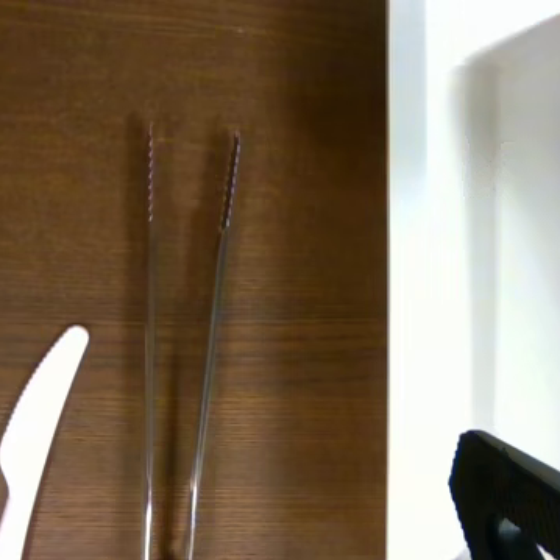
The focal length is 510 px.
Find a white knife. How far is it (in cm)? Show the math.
Pixel: (30, 434)
Endpoints: (5, 434), (49, 447)
Apparent span = √((49 - 5)² + (447 - 434)²) = 46 px
True span ≈ 2.1 cm
Depth = focal length × true span / apparent span = 510 × 2.1 / 46 = 23.3 cm
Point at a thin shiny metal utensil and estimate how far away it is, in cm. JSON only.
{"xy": [234, 163], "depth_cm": 24.8}
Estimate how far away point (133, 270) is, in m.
0.244
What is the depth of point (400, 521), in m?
0.199
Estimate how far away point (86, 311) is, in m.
0.241
